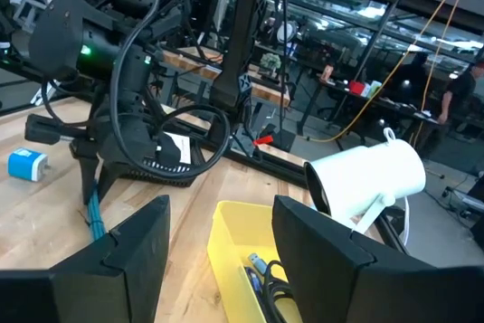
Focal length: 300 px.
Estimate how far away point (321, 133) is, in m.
4.35
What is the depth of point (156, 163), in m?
0.39
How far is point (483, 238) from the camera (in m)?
2.67
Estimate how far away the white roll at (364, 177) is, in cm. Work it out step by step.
Actual span ≈ 10.7 cm
Edges: (352, 148), (380, 213)
Apparent span = √((380 − 352)² + (213 − 148)²) = 71 px
Distance = focal length × actual span / apparent span = 300 × 10.7 / 71 = 45.2 cm
